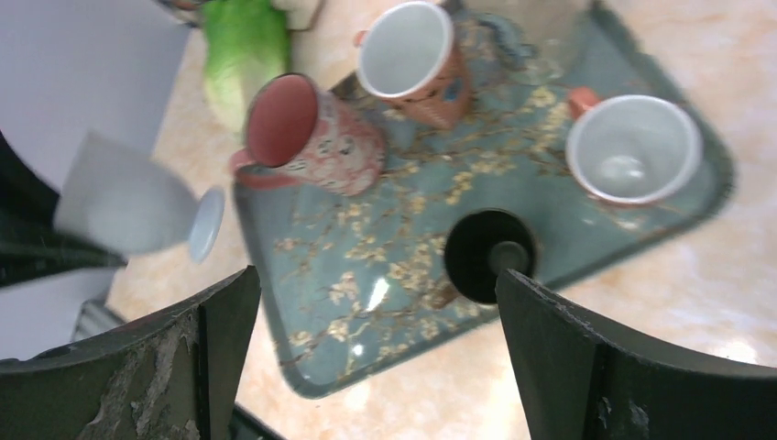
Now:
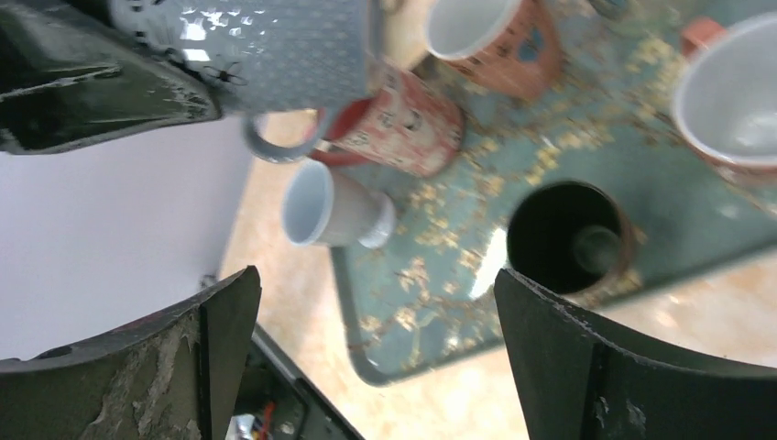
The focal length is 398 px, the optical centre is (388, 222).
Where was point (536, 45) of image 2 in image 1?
[456, 87]
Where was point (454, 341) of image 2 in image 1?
[387, 347]
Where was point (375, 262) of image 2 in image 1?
[302, 278]
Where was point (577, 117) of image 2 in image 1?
[485, 147]
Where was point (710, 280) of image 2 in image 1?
[588, 279]
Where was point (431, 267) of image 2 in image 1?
[360, 279]
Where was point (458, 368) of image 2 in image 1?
[392, 371]
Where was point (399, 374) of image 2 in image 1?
[334, 383]
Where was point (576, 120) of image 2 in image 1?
[485, 149]
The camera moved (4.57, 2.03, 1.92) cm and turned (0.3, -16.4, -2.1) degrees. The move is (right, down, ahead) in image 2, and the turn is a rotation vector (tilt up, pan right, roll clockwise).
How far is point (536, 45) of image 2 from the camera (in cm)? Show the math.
In image 1: (456, 87)
Lens distortion: small
Without the rotation = (456, 87) rotated by (-0.3, 16.4, 2.1) degrees = (588, 81)
Shift in x = 588 − 536 = 52 px
Pixels from centre = 588 − 388 = 200 px
Depth = (focal length × move right − pixels from centre × move ahead) / shift = (398 × 4.57 − 200 × 1.92) / 52 = (1818.86 − 384) / 52 = 1434.86 / 52 = 27.6 cm
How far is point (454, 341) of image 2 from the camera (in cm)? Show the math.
In image 1: (387, 347)
Lens distortion: small
Without the rotation = (387, 347) rotated by (-0.3, 16.4, 2.1) degrees = (499, 356)
Shift in x = 499 − 454 = 45 px
Pixels from centre = 499 − 388 = 111 px
Depth = (focal length × move right − pixels from centre × move ahead) / shift = (398 × 4.57 − 111 × 1.92) / 45 = (1818.86 − 213.12) / 45 = 1605.74 / 45 = 35.7 cm
